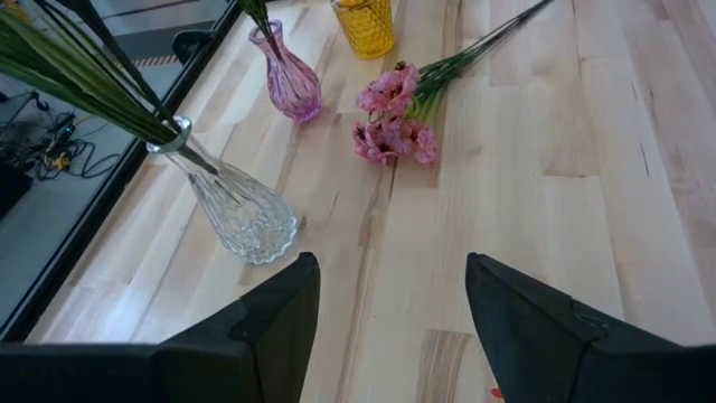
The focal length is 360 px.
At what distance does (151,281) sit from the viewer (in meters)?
0.37

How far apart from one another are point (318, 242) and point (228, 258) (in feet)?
0.31

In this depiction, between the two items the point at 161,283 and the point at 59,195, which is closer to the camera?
the point at 161,283

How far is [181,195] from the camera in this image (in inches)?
16.91

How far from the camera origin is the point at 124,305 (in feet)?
1.18

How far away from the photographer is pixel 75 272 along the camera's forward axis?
40.5 centimetres

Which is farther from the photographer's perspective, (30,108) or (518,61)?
(30,108)

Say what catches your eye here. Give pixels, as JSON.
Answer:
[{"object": "pink glass vase", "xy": [286, 82]}]

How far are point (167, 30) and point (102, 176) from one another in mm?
1529

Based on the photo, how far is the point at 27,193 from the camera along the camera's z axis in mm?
2125

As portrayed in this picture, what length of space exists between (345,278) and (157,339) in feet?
0.60

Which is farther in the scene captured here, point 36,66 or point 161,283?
point 161,283

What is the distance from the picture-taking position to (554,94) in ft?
1.18

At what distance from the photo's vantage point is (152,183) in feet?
1.50

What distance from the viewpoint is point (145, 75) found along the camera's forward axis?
255.8 cm

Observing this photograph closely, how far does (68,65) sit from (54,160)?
2717 mm

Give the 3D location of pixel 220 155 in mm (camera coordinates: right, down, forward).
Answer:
(-176, -62, 453)

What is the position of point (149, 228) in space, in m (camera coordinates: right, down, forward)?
(-0.243, 0.028, 0.412)
